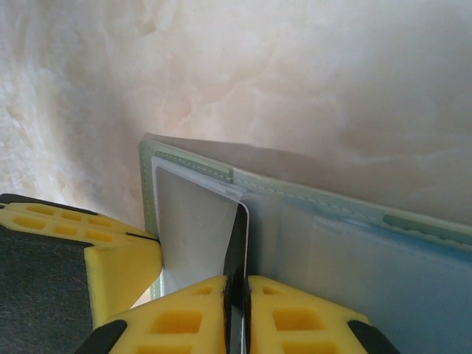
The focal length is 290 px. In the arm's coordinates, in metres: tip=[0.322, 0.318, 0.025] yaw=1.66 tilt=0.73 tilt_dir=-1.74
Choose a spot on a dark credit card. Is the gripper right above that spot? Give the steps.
Dark credit card: at (242, 236)
Spot straight below the gripper: (238, 289)
Offset right in the image ≈ -0.002 m
Offset up in the image ≈ 0.016 m
Image right, in the arm's axes = (cos(yaw), sin(yaw)) = (cos(1.66), sin(1.66)) = (-0.089, 0.996)
Image up, in the arm's axes = (-sin(yaw), cos(yaw)) = (-0.996, -0.089)
Move = offset right × image right + offset up × image up = -0.002 × (-0.089, 0.996) + 0.016 × (-0.996, -0.089) = (-0.016, -0.003) m
New position = tip + move = (0.322, 0.318) + (-0.016, -0.003) = (0.306, 0.315) m
Length of the move = √((-0.016)² + (-0.003)²) = 0.016 m
Lined up (within 0.02 m)? 0.016 < 0.02, so yes
